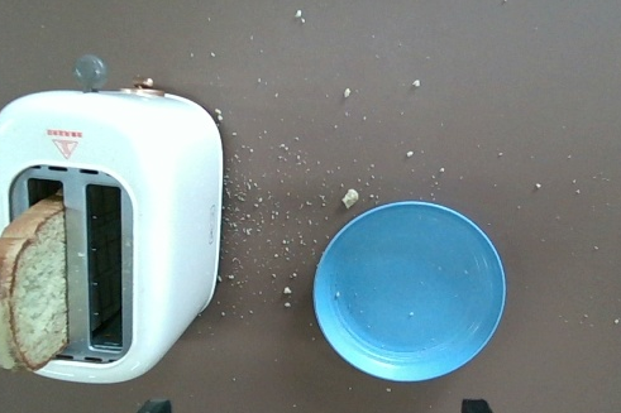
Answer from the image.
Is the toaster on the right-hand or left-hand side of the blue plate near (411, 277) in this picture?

Left

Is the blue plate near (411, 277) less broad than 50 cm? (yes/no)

Yes

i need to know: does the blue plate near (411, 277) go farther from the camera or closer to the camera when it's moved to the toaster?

Closer

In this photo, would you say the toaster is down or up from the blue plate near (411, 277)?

Up

